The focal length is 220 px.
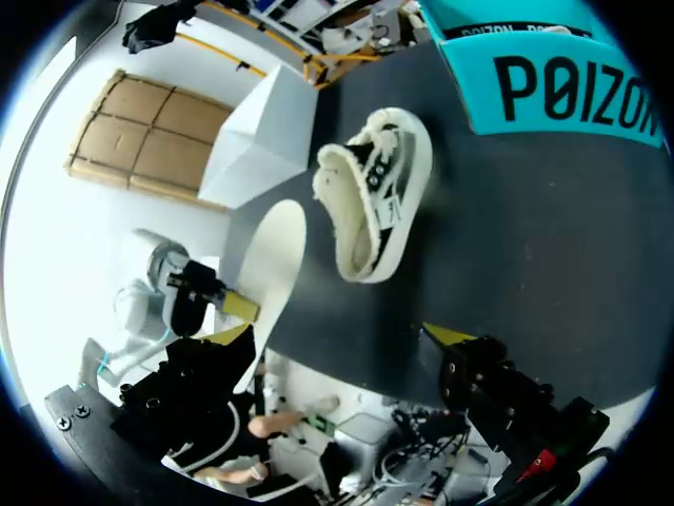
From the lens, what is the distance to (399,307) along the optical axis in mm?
276

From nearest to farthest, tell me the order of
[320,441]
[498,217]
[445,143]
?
1. [498,217]
2. [445,143]
3. [320,441]

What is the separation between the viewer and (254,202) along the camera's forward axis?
60.5cm

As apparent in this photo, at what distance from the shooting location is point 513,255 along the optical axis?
193 millimetres

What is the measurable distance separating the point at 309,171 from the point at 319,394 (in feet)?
4.52

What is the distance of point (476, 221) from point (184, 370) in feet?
0.94

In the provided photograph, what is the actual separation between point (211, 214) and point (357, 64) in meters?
1.78

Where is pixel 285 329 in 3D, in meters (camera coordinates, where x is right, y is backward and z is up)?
(-0.103, -0.416, -0.157)

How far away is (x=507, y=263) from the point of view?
0.645 ft

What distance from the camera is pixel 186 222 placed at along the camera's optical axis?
1236 millimetres

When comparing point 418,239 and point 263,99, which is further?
point 263,99

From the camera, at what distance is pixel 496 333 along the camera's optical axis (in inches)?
7.46

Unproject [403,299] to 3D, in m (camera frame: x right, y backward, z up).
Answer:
(0.085, -0.275, -0.064)

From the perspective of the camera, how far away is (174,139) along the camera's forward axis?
1.03 metres

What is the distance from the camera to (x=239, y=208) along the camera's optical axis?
673 mm

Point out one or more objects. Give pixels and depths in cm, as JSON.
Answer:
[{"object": "shoe", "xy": [374, 206], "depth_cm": 23.2}]

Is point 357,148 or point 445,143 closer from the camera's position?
point 357,148

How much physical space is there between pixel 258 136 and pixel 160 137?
4.097 feet
